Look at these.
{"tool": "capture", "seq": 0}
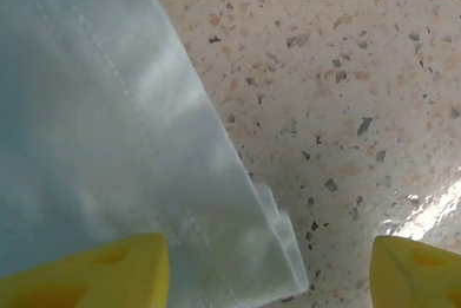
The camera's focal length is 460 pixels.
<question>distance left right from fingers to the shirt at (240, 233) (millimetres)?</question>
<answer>7 mm left</answer>
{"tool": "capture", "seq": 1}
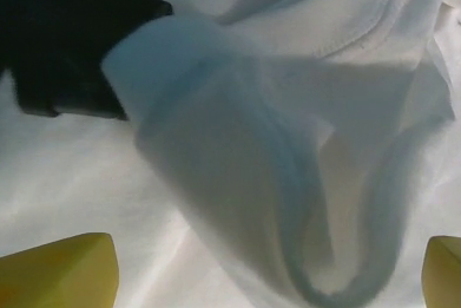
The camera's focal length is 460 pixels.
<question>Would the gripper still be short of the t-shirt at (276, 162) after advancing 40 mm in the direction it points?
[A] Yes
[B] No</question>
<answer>B</answer>
